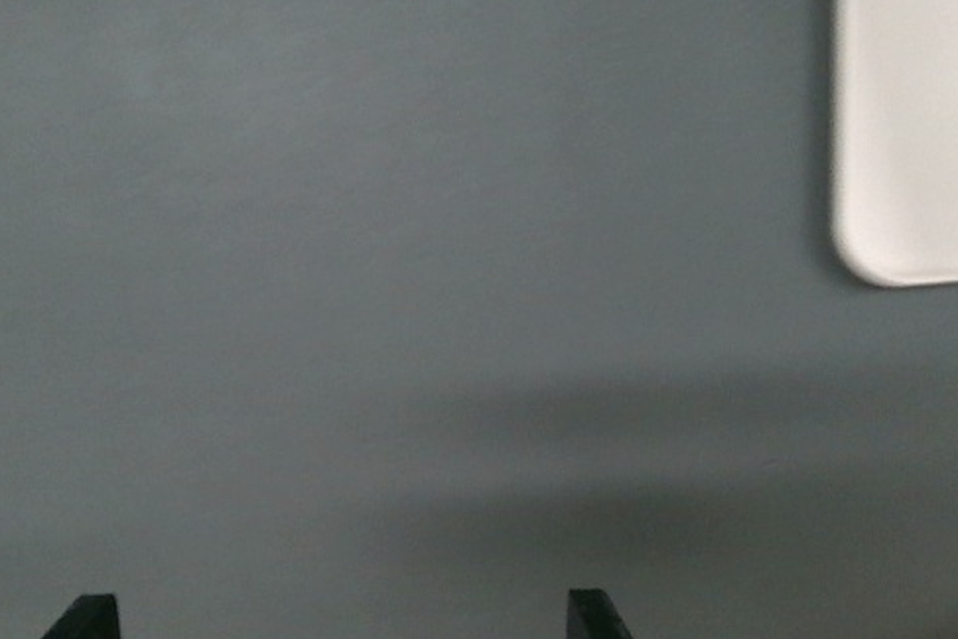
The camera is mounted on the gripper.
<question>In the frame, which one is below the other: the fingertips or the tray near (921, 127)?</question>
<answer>the fingertips</answer>
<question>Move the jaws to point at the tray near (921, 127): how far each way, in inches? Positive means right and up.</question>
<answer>(+11, +5)</answer>
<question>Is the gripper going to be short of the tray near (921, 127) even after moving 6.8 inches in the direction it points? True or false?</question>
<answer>true</answer>
